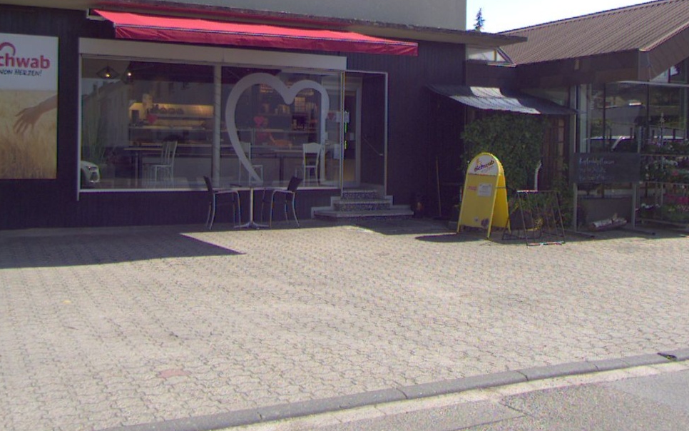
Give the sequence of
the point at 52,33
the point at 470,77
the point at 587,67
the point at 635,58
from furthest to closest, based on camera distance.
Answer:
the point at 470,77 > the point at 587,67 > the point at 635,58 > the point at 52,33

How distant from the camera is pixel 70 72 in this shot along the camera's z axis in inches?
442

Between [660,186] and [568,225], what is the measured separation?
4389 mm

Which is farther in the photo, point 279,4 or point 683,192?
point 683,192

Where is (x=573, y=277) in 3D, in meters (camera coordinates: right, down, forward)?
(2.74, 0.70, 8.82)

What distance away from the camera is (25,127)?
11.0 meters

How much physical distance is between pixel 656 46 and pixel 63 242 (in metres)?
10.7

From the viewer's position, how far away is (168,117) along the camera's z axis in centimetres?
1714

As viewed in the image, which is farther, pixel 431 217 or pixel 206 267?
pixel 431 217

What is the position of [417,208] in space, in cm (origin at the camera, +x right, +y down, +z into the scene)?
(145, -16, 1440)

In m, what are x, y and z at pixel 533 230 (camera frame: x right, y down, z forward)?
(3.34, 0.22, 12.90)

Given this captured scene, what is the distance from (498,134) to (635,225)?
2.88 meters

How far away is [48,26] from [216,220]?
14.2 feet

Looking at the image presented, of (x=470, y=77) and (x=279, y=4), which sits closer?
(x=279, y=4)

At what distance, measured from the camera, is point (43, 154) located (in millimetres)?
11168

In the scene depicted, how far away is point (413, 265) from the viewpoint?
926 centimetres

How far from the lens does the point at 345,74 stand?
581 inches

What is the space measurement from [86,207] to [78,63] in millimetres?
3620

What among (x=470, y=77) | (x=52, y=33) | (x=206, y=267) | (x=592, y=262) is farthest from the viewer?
(x=470, y=77)

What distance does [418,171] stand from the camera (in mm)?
14688

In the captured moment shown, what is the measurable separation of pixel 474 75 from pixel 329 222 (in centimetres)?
493

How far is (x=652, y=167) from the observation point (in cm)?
1415

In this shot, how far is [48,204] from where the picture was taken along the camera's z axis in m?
11.3
